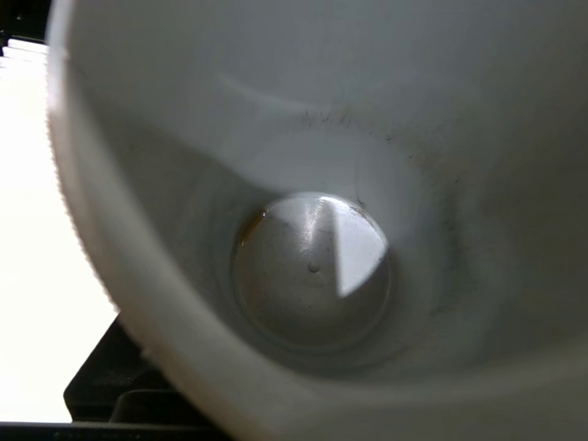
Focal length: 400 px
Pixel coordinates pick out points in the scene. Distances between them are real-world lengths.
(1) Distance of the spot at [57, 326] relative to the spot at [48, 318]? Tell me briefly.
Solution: That's roughly 0.5 centimetres.
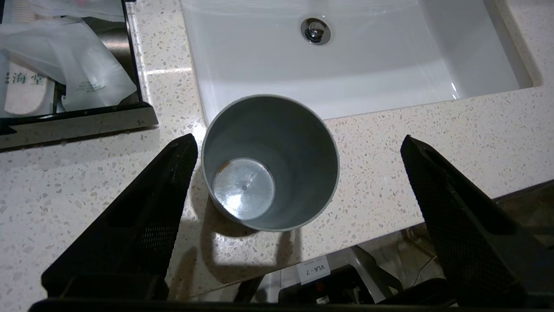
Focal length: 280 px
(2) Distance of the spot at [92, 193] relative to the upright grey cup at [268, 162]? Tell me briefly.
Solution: That's roughly 14.8 centimetres.
